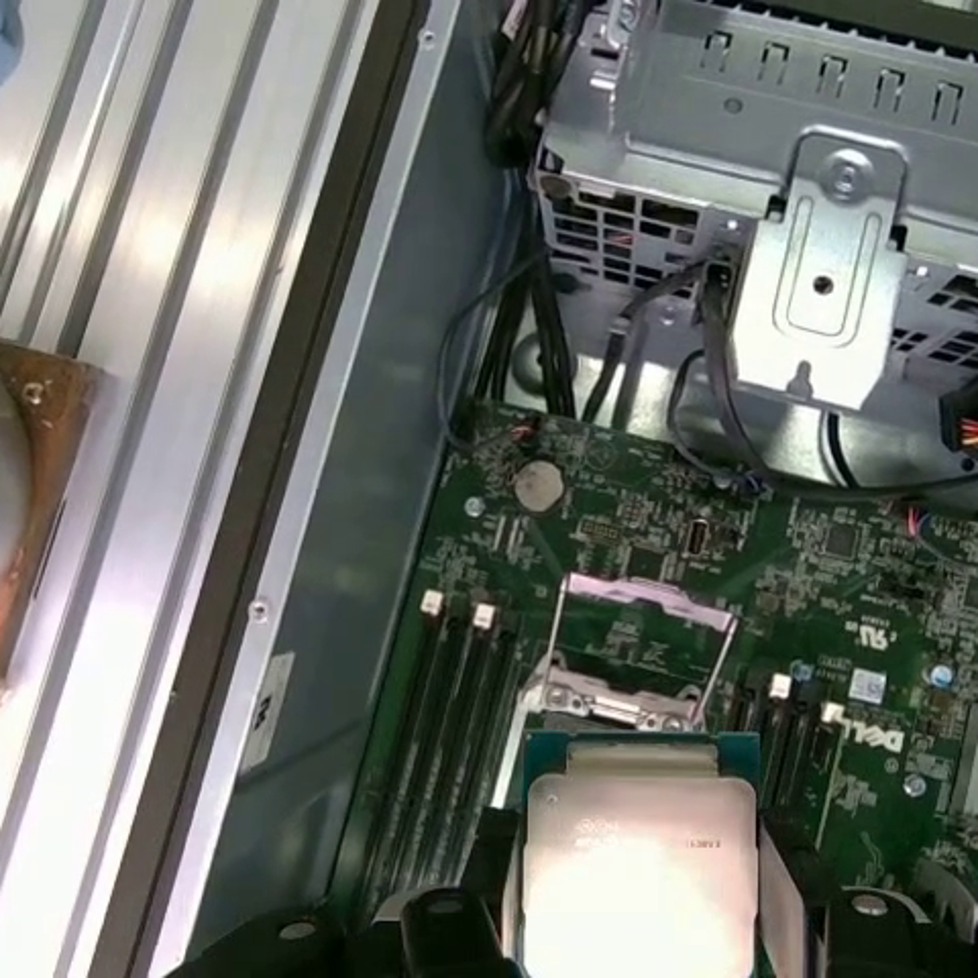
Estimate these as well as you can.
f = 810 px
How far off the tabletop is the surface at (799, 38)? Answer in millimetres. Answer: 98
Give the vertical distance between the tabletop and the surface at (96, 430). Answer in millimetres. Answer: 0
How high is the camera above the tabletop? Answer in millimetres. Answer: 339
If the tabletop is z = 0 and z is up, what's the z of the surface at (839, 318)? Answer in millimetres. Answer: 97
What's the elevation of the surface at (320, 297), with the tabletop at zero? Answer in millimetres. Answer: 166
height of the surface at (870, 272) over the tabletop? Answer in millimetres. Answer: 97
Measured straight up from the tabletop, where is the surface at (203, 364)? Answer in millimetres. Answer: 0
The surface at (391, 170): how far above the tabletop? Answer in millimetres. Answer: 166
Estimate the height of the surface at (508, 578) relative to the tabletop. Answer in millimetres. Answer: 15
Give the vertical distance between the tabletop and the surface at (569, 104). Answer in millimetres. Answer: 97
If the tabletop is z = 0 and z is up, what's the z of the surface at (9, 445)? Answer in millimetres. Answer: 22
